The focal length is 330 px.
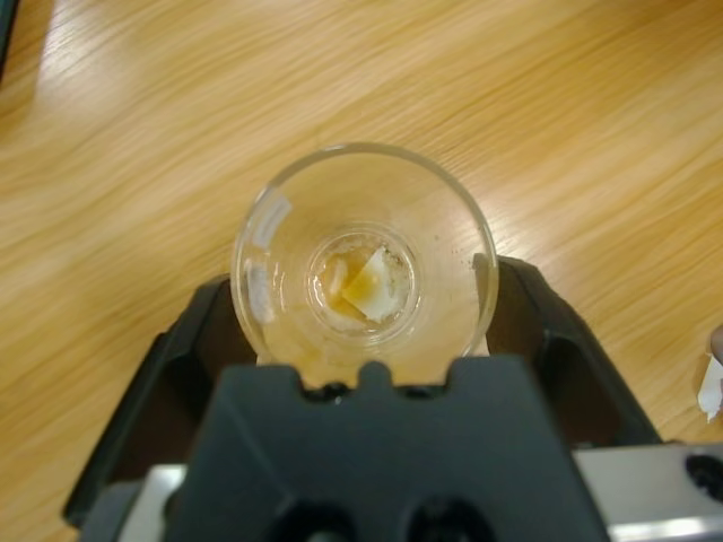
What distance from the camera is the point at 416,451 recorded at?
0.155 feet

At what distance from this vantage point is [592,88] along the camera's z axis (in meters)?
0.18

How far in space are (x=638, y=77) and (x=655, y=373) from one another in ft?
0.54

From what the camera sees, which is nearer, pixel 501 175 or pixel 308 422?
pixel 308 422

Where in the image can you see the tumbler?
[266, 243]

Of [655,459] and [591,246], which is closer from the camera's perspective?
[655,459]

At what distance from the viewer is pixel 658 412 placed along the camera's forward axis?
0.604 feet

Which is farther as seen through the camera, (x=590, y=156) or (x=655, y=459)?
(x=590, y=156)

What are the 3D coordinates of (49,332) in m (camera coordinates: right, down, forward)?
(-0.153, 0.019, 0.158)

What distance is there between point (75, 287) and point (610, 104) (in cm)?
29.1

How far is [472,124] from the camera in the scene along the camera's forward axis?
174mm

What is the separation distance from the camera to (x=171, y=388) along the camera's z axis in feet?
0.26

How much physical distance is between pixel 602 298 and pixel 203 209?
0.21 metres

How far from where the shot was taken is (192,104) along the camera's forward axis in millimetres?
163

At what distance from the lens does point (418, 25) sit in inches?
6.74

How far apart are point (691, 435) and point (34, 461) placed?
34.9 cm

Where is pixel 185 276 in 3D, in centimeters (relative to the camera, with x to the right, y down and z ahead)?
(-8.9, -0.8, 16.3)

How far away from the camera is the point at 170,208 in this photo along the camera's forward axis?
162 millimetres
